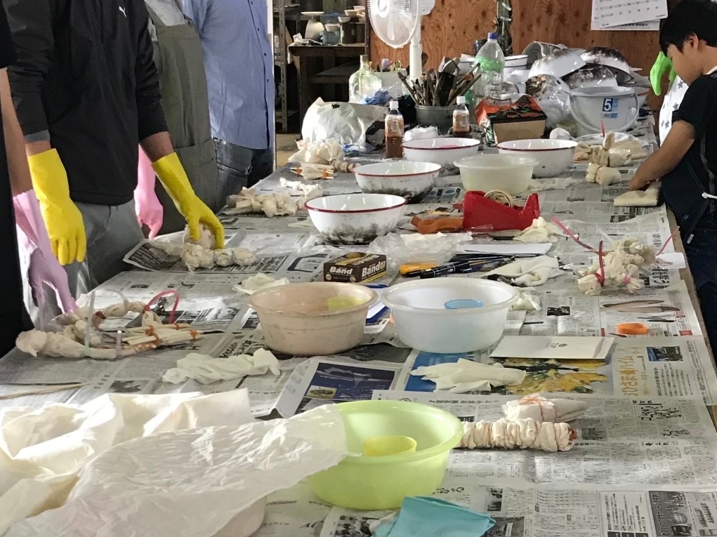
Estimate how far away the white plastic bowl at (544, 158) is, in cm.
391.0
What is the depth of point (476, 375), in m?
2.059
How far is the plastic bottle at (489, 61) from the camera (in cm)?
512.9
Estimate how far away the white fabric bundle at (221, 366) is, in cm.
212.1
